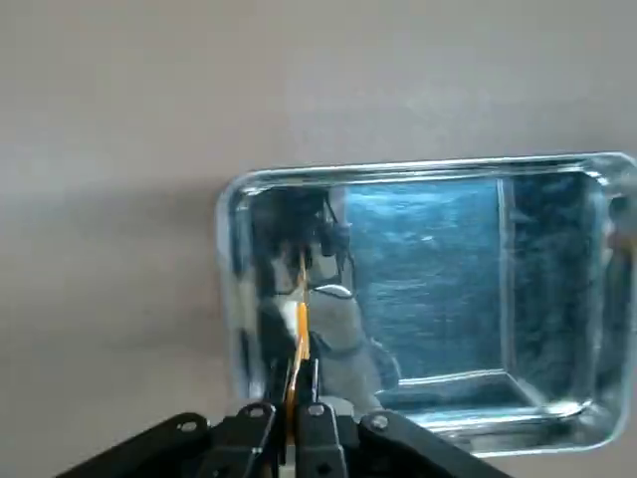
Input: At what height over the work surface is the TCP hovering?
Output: Around 4.3 inches.
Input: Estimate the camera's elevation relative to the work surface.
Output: Around 9.9 inches.
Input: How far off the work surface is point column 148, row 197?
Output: Around 0.0 inches.
